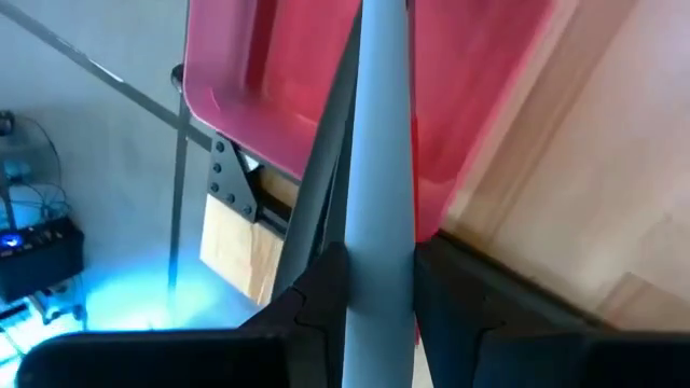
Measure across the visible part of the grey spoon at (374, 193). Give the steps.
Real size ≈ 2.0 cm
Opposite edges: (349, 193), (413, 194)
Size in pixels = √((413 - 349)² + (194 - 193)²) = 64 px
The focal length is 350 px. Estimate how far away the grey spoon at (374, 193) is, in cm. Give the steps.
Depth = focal length × real size / size in pixels = 350 × 2.0 / 64 = 10.9 cm
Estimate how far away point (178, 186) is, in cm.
184.5
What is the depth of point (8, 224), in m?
2.49
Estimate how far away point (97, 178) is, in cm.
225.8
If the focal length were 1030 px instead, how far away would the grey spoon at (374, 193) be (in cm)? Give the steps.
Depth = focal length × real size / size in pixels = 1030 × 2.0 / 64 = 32.2 cm
